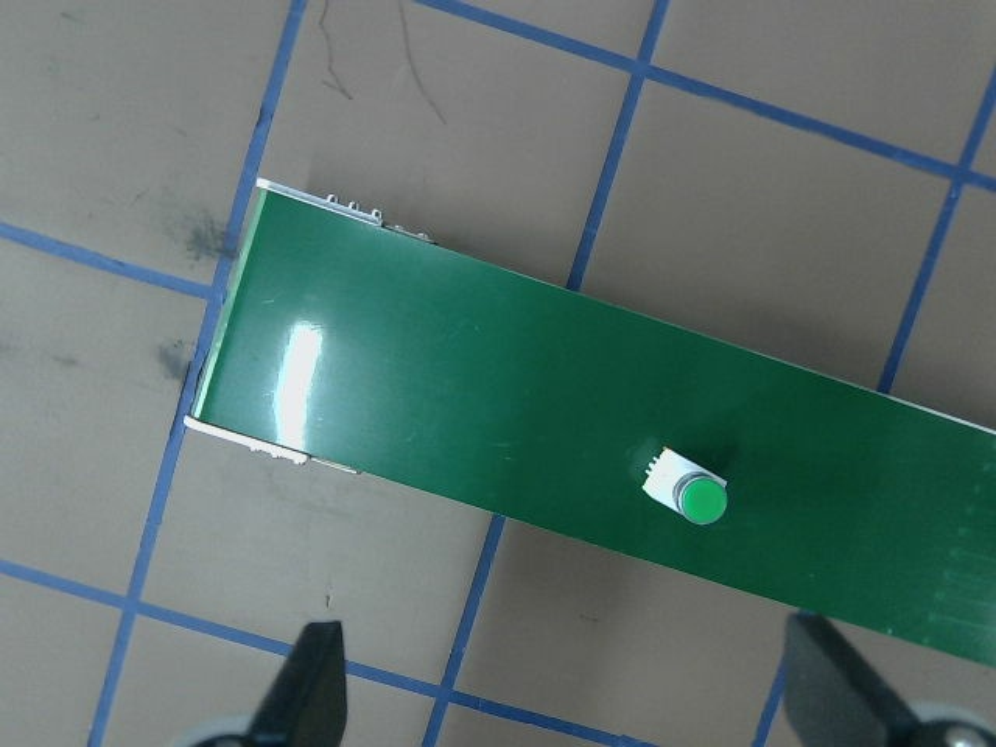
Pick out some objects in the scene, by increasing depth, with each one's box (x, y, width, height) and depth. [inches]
1. white green button module: [643, 448, 85, 76]; 16.5 in
2. long green panel: [193, 191, 803, 474]; 17.7 in

